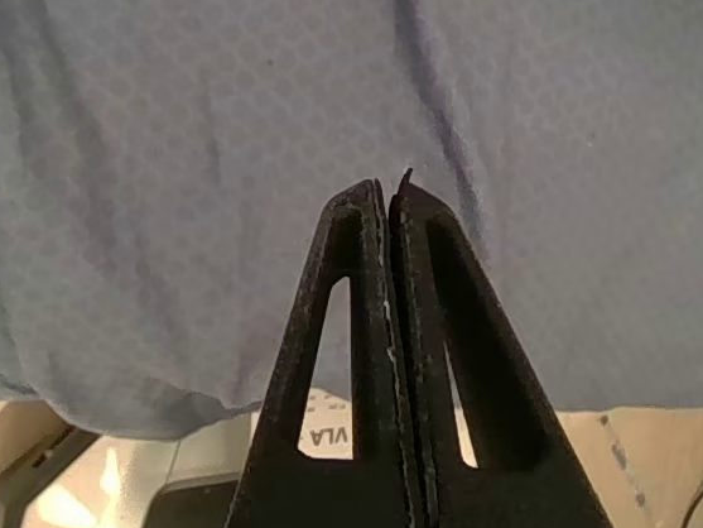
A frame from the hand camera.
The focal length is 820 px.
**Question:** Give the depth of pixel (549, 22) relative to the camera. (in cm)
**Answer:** 30.2 cm

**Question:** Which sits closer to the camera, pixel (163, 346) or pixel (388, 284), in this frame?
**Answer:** pixel (388, 284)

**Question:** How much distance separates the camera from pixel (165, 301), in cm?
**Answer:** 25.3 cm

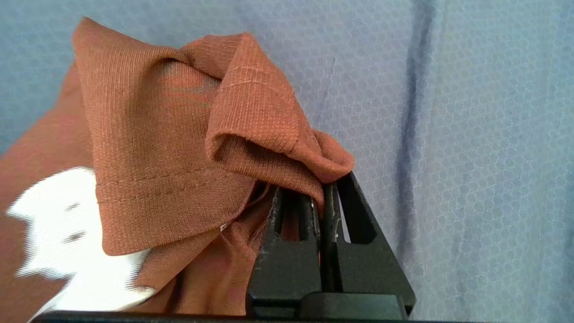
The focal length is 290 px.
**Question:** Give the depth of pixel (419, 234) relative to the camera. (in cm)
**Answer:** 18.5 cm

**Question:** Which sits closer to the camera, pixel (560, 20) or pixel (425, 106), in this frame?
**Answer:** pixel (425, 106)

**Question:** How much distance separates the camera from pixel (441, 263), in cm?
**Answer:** 18.3 cm

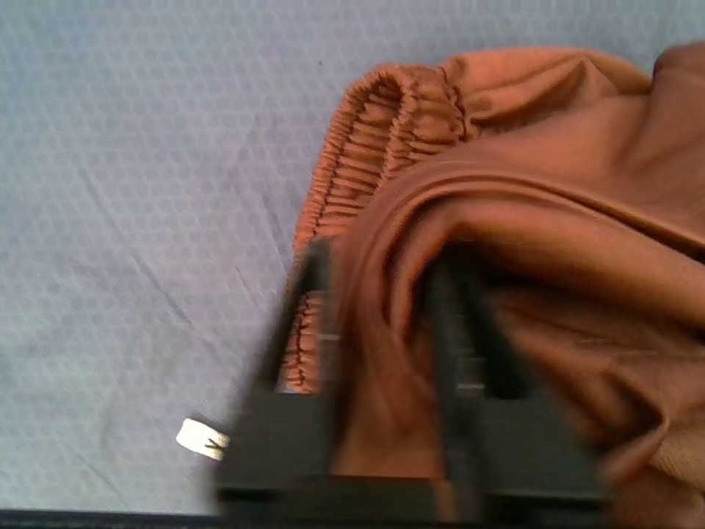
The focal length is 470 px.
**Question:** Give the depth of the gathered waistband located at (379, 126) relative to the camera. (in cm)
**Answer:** 17.5 cm

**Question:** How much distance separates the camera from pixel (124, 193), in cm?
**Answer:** 22.1 cm

